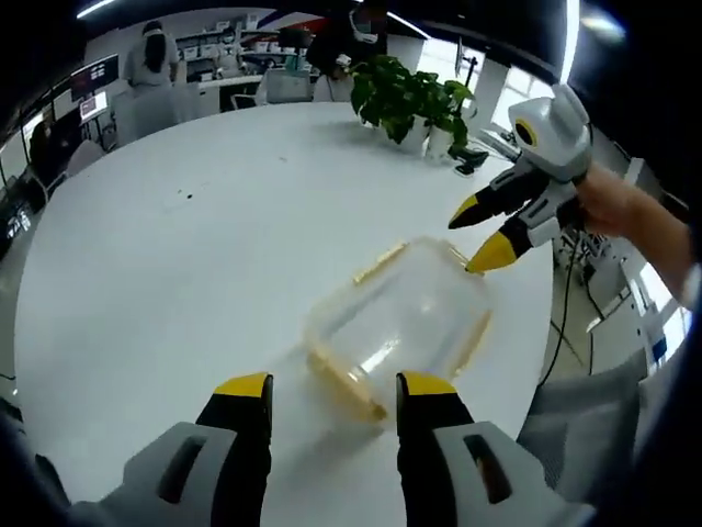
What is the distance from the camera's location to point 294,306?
23.6cm

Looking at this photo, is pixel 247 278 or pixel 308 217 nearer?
pixel 247 278

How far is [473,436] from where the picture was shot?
49 mm

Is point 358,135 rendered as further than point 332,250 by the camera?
Yes

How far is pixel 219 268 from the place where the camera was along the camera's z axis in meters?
0.25

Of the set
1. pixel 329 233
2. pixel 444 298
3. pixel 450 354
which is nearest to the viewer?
pixel 450 354

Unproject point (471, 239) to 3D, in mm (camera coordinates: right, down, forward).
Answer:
(229, -47, 382)

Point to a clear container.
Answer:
[397,326]

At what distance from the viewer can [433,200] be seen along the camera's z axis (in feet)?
1.46

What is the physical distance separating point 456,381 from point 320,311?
0.551ft

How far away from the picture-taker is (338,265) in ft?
0.93

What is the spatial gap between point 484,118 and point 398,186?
15.713ft

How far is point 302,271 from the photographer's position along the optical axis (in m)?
0.27

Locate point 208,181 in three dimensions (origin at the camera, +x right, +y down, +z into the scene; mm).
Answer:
(-256, -156, 358)

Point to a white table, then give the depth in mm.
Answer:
(165, 253), 241 mm

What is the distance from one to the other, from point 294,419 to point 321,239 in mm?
220

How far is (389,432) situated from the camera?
0.549 feet

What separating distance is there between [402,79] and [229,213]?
53.7 centimetres

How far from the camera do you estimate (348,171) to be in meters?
0.45
